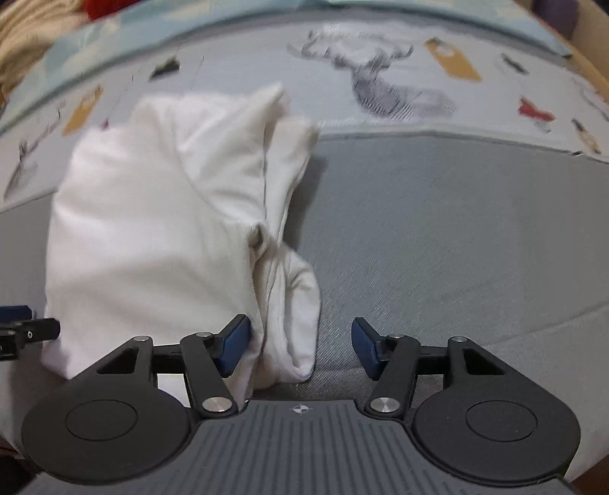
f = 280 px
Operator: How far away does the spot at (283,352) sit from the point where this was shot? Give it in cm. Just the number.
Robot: 16.2
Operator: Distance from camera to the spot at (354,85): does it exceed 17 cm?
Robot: yes
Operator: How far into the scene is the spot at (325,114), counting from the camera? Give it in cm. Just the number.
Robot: 27.1
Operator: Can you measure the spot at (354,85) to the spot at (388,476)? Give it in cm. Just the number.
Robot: 35.2
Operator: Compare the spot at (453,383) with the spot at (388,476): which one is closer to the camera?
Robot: spot at (388,476)
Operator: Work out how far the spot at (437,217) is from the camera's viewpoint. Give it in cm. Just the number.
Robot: 21.5
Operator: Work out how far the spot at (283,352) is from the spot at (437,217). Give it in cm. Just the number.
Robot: 16.0
